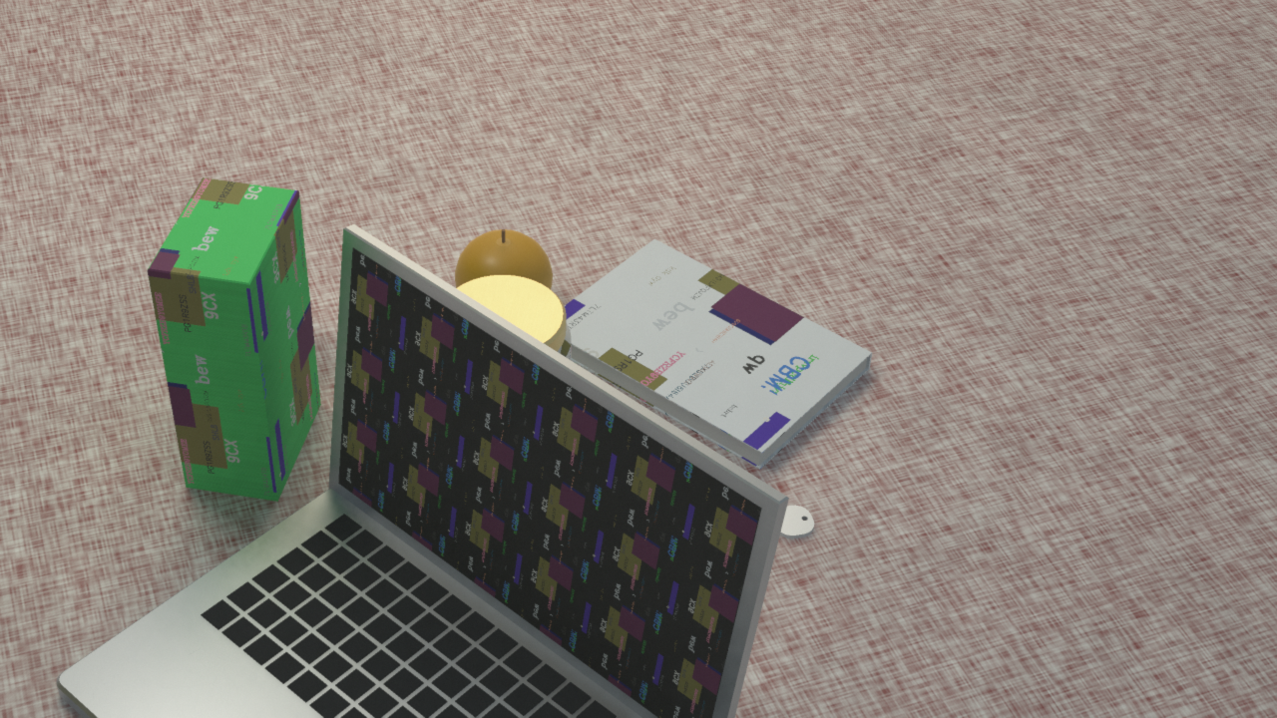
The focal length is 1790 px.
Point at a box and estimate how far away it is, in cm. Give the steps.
Position in the image: (237, 336)
Edge pixels: (217, 180), (250, 496)
Size in pixels = sqrt((250 - 217)^2 + (496 - 180)^2) = 318 px
Real size: about 20.0 cm
Distance from the camera = focal length * real size / size in pixels = 1790 * 20.0 / 318 = 112.6 cm
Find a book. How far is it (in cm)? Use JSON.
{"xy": [710, 352], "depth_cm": 123.0}
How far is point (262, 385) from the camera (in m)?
1.06
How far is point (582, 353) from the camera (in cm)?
123.1
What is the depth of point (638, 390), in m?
1.21
